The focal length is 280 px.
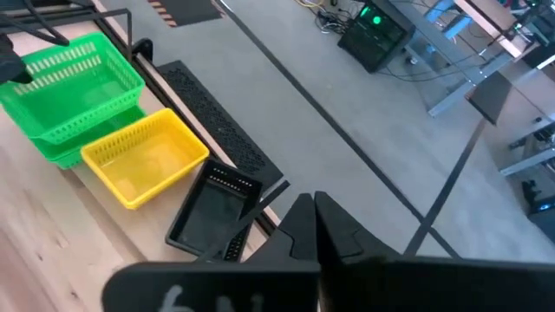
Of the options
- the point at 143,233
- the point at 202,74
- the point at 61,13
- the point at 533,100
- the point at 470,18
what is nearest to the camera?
the point at 143,233

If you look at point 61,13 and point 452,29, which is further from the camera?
point 452,29

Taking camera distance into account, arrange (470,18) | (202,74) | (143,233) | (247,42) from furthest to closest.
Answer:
(470,18) → (247,42) → (202,74) → (143,233)

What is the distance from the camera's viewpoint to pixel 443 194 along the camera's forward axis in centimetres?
231.3

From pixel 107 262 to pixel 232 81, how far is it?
1.686m

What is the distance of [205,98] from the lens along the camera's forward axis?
103.7cm

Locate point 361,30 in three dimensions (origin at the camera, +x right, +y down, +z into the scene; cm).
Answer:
(75.7, -122.3, 267.1)

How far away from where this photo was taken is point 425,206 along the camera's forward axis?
7.037ft

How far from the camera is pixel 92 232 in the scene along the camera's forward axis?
452 mm

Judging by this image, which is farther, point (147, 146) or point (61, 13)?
point (61, 13)

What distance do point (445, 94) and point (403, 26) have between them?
1052 millimetres

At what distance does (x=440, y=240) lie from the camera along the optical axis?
2.027m

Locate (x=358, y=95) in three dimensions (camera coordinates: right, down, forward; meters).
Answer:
(0.685, -0.559, 2.512)

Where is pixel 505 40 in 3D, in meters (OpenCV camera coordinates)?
(1.770, -0.936, 2.194)

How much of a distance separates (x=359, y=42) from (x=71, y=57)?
106.64 inches

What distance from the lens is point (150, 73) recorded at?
2.066 feet

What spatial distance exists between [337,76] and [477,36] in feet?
5.241

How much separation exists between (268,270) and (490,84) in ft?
16.188

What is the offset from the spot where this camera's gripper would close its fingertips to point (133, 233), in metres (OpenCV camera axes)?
(-0.255, 0.106, 0.347)

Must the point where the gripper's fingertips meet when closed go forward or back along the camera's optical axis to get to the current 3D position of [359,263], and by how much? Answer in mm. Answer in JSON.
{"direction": "back", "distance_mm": 52}

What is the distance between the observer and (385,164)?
2196 mm

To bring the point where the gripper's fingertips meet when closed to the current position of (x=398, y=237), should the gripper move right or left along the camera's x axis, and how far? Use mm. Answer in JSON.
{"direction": "right", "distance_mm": 771}

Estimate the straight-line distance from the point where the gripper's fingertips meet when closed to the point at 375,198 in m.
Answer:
1.994

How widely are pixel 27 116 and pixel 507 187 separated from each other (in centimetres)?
359.8

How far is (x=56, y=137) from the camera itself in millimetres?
389

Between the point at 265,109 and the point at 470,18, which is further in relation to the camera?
the point at 470,18

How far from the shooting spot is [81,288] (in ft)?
1.351
